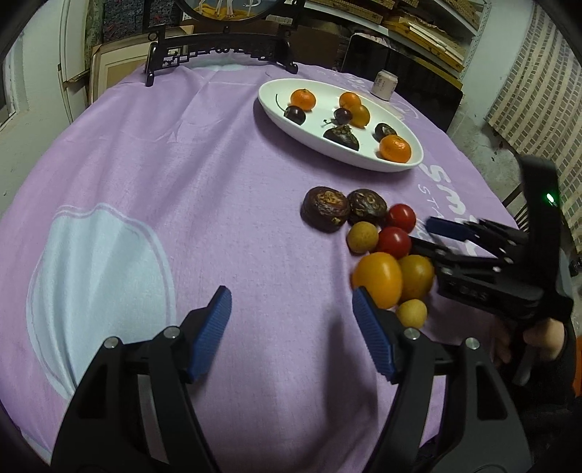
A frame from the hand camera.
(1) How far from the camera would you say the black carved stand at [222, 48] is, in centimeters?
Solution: about 39.6 cm
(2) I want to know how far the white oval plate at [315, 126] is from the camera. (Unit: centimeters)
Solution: about 28.0 cm
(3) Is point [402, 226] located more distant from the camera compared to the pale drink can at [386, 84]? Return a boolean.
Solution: false
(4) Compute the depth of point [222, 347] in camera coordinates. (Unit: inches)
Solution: about 4.3 in
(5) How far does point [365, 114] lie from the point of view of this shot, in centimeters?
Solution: about 30.0 cm
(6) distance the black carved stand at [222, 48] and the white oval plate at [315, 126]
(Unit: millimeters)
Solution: about 388 mm
